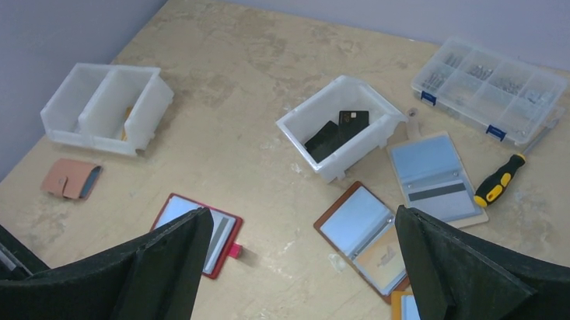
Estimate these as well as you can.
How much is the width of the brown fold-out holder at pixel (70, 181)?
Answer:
7.8 cm or so.
